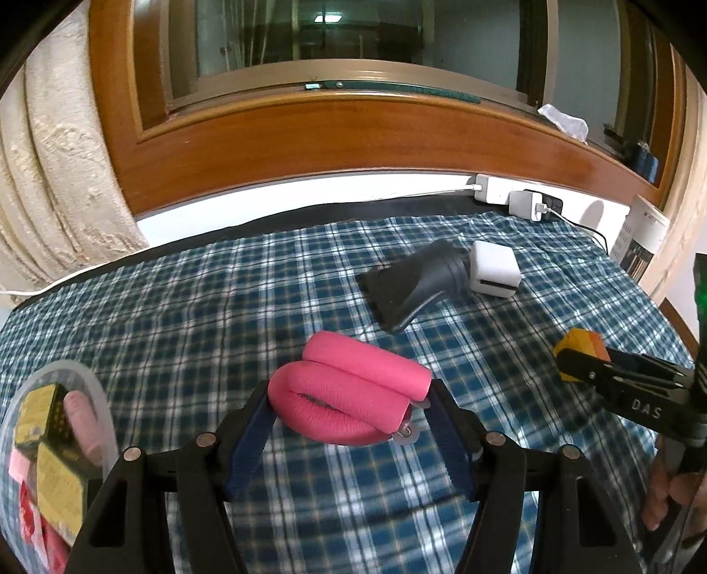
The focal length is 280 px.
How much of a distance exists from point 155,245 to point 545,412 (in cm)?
49.6

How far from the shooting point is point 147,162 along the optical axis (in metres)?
0.25

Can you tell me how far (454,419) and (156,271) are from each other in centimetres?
34.7

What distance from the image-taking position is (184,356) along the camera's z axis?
18.8 centimetres

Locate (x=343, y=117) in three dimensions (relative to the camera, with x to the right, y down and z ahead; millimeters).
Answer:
(-12, -209, 293)

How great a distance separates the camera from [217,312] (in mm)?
224

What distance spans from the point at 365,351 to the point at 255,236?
26.8 cm

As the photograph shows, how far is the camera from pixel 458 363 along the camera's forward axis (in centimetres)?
18.7

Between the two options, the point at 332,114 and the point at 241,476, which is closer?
the point at 241,476

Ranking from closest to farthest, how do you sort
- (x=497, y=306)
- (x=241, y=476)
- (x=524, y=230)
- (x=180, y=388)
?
(x=241, y=476), (x=180, y=388), (x=497, y=306), (x=524, y=230)

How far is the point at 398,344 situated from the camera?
0.20m

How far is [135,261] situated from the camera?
298 mm

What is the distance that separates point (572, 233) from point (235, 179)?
0.54 meters

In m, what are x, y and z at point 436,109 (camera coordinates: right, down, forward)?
(0.109, -0.241, 0.302)

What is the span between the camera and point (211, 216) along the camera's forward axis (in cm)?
33.4

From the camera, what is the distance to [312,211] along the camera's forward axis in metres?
0.35

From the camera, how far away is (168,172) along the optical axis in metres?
0.27

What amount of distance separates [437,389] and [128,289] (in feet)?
1.14

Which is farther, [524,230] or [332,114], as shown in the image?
[524,230]

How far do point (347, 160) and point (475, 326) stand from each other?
0.26m

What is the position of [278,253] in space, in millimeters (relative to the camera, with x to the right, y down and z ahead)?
(-82, -37, 295)

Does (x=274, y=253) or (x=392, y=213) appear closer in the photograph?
(x=274, y=253)

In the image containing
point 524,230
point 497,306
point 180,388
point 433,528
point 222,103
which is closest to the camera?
point 433,528
